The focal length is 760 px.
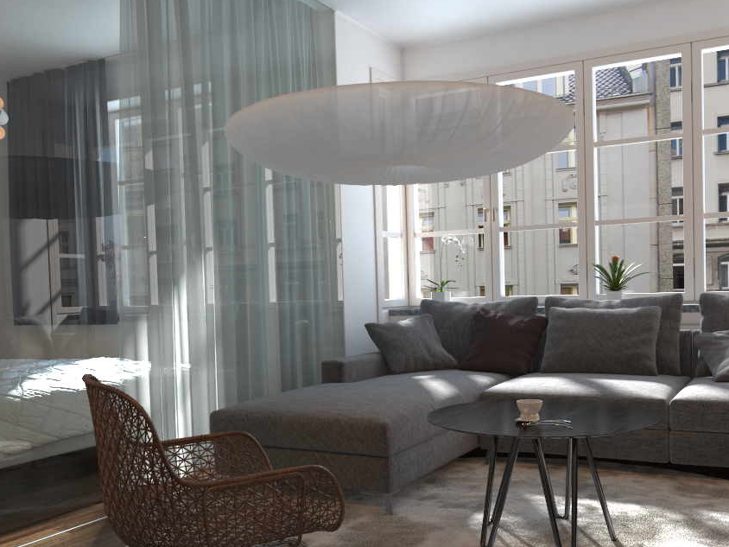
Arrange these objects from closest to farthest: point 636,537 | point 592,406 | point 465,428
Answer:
point 465,428 < point 636,537 < point 592,406

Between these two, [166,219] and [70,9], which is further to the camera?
[166,219]

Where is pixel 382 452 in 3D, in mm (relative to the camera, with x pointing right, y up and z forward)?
(74, -746, 3148)

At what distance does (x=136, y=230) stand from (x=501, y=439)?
6.81 ft

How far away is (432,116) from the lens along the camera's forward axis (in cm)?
266

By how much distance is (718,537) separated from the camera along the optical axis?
2.69 metres

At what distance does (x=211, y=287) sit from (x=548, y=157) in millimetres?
60909

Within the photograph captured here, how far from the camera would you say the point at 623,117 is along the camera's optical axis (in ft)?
192

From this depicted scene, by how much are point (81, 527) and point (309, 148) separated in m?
1.83

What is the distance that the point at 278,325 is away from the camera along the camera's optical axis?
14.6 ft

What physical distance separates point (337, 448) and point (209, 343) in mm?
1030

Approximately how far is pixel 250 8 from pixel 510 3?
1747 millimetres

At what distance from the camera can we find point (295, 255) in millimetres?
4626

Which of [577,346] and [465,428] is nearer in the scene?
[465,428]

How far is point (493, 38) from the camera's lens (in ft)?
18.3

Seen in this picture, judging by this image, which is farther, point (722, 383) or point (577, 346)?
point (577, 346)

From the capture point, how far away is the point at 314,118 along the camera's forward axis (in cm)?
271

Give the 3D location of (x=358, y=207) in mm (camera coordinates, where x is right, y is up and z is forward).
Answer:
(-37, 448, 5297)

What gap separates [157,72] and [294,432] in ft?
5.95

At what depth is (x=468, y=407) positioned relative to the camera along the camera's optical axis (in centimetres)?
302

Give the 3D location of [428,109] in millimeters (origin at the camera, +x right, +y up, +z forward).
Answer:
(220, 556, 2632)

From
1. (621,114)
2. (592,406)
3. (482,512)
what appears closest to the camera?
(592,406)

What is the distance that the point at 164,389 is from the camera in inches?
143
